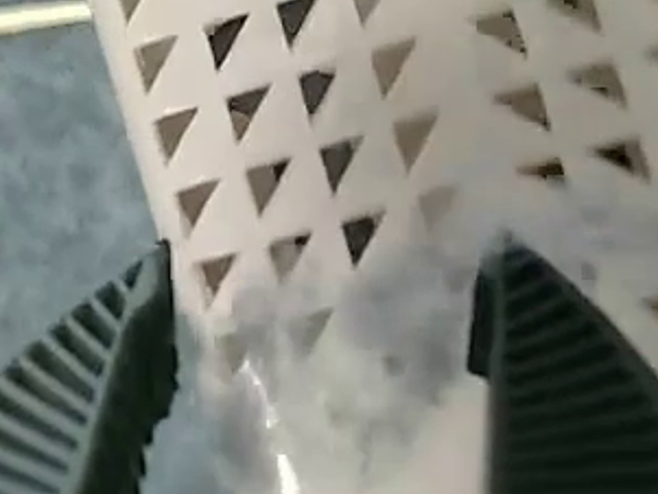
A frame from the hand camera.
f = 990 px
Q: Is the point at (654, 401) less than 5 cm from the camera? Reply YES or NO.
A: NO
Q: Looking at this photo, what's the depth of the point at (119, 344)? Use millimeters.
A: 111
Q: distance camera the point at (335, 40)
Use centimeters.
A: 16.9
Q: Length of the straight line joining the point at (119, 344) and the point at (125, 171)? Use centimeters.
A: 14.4
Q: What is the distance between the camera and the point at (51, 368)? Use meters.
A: 0.106
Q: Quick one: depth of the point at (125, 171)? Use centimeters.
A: 24.9
